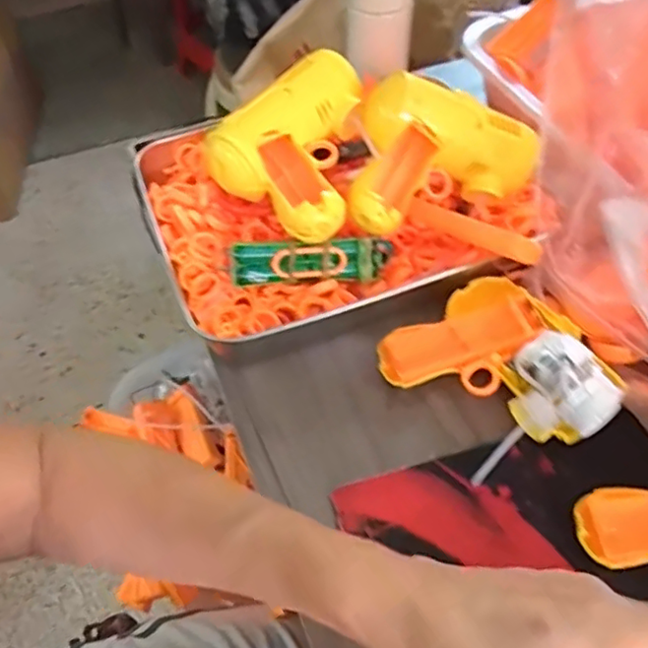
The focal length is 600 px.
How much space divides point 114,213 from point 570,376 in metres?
1.425

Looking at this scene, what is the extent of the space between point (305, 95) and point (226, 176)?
0.279 feet

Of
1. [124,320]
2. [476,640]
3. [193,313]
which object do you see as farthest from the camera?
[124,320]

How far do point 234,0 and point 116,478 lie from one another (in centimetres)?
91.7

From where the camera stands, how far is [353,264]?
0.448m

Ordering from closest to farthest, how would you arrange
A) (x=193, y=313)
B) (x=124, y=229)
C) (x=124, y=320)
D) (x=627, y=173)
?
(x=627, y=173)
(x=193, y=313)
(x=124, y=320)
(x=124, y=229)

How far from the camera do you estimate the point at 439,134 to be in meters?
0.439

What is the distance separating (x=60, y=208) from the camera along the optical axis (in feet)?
5.188

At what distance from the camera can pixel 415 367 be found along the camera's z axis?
0.430 meters

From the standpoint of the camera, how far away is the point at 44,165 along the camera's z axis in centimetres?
168.5

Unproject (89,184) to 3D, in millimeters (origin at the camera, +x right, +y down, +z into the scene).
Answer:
(-634, -376, 1628)

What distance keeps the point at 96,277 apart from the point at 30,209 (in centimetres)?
27.4

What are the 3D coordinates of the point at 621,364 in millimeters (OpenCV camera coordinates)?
(216, 30, 438)

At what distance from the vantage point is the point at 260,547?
252mm

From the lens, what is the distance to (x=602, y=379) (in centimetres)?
39.5

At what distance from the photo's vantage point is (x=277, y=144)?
17.44 inches

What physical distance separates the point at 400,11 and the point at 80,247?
3.924ft

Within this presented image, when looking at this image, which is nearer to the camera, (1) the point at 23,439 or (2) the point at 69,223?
(1) the point at 23,439

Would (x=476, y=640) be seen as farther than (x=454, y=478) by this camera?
No

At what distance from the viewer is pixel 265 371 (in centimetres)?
45.5

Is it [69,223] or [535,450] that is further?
[69,223]

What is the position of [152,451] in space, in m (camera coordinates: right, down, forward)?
(-0.085, 0.063, 0.300)

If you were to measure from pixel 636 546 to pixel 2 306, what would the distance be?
1.408 metres
